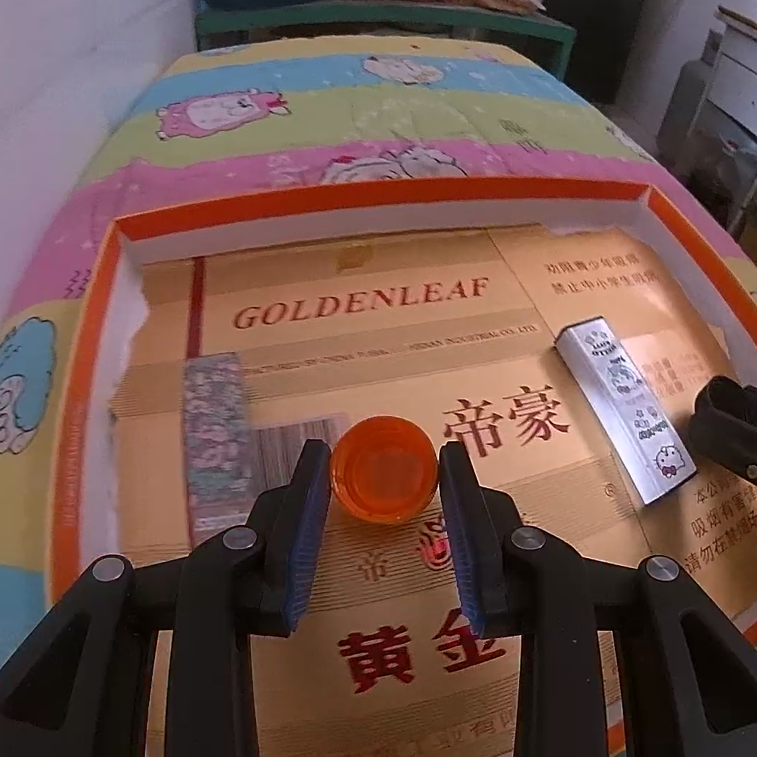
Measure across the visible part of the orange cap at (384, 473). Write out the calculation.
True size ≈ 3.0 cm
Edge pixels: (384, 416), (384, 523)
Size in pixels = 523 - 416 = 107 px
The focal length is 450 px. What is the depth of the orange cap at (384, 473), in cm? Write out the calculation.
Depth = focal length * true size / size in pixels = 450 * 3.0 / 107 = 12.6 cm
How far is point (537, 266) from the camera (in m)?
0.214
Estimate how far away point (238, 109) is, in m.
0.329
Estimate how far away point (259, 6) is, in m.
0.664
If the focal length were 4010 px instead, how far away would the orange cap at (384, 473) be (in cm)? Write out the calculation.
Depth = focal length * true size / size in pixels = 4010 * 3.0 / 107 = 112.4 cm
